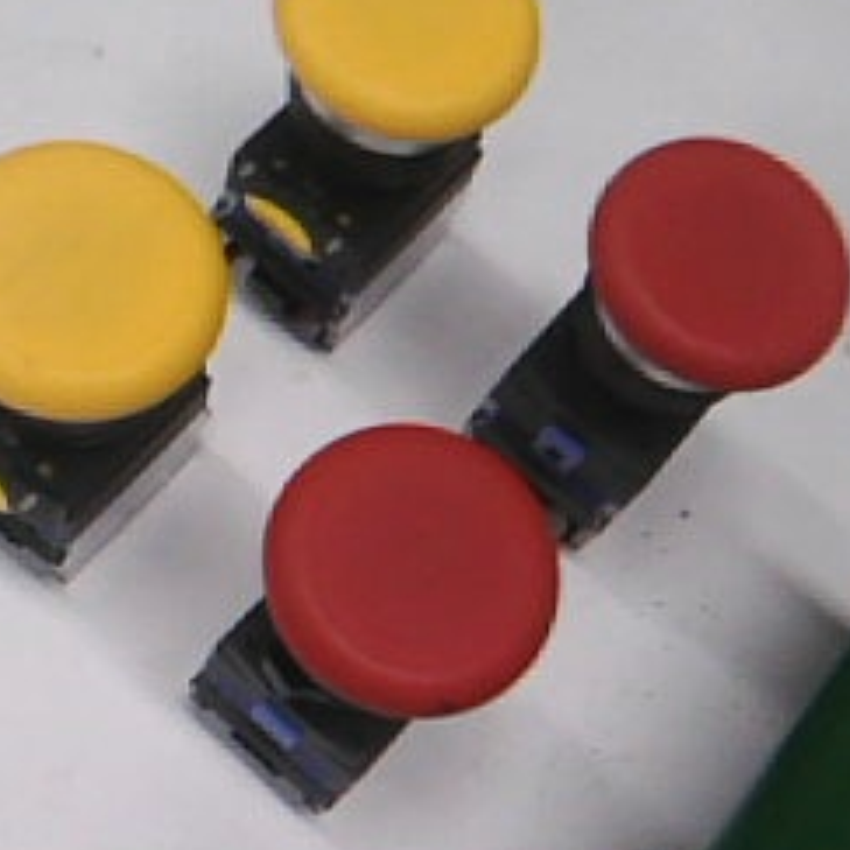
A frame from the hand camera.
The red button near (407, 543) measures 4 centimeters across.
